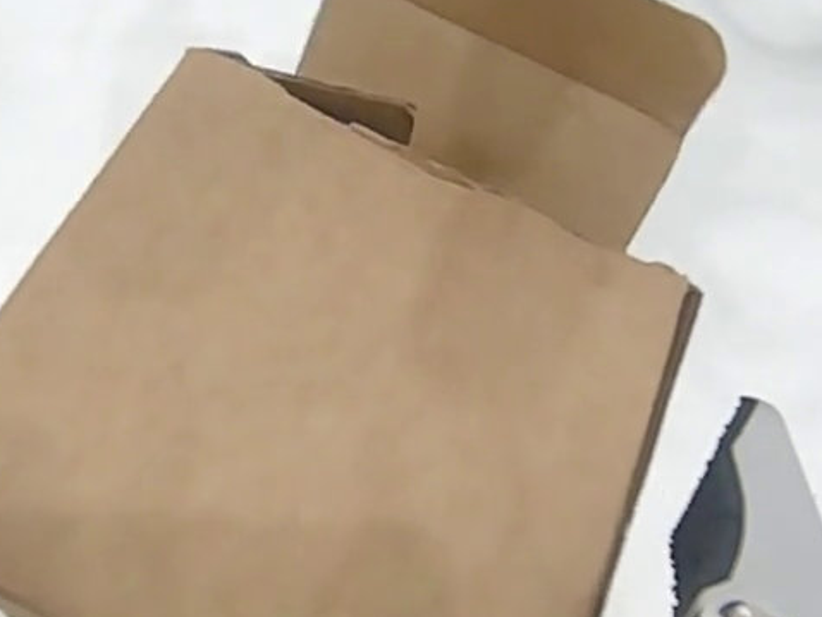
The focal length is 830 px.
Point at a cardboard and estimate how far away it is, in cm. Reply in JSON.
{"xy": [301, 430], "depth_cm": 10.3}
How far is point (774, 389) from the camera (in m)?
0.211
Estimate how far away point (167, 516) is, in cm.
9.6
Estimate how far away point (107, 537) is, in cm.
9.4
